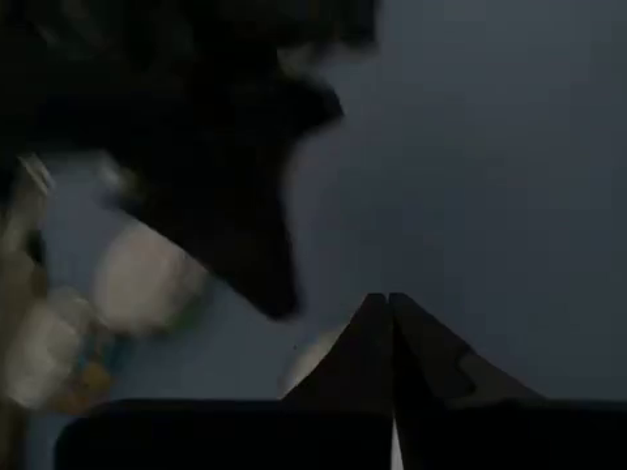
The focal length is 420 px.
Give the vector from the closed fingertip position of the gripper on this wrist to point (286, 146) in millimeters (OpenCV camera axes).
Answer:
(-29, -54, 63)

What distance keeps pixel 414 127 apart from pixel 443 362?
220mm

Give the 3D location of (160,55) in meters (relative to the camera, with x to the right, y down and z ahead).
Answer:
(-0.046, -0.055, 0.132)

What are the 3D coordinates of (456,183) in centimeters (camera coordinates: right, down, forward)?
(8.0, -2.9, 23.2)

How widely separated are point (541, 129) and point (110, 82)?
0.686 ft

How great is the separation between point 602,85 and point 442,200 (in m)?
0.104

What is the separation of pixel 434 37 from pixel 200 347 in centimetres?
26.2

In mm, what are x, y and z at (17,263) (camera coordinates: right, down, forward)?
(-291, 28, 435)

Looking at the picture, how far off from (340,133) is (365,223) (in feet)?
0.256

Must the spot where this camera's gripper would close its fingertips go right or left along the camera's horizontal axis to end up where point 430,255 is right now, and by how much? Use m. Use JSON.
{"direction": "right", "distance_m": 0.044}

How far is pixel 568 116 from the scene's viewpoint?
0.215 metres

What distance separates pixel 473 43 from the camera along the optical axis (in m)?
0.270

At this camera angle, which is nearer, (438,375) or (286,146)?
(438,375)

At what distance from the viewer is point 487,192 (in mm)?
220

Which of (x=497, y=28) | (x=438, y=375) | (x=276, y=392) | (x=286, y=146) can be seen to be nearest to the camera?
(x=438, y=375)

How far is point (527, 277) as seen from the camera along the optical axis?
0.192 meters

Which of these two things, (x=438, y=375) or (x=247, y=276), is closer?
(x=438, y=375)

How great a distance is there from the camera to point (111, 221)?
0.384m

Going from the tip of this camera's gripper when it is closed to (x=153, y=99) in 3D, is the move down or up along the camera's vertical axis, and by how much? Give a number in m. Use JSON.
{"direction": "up", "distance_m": 0.057}

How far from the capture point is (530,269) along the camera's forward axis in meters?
0.192

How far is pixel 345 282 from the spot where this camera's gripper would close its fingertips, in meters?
0.132

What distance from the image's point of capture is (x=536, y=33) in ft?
0.818

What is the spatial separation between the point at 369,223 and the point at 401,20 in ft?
0.565

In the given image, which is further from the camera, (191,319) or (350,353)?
(191,319)

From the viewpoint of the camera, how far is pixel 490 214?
21.4 cm

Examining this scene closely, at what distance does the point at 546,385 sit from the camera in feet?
0.554

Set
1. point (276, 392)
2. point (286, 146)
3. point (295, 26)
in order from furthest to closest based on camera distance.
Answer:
point (276, 392) > point (286, 146) > point (295, 26)
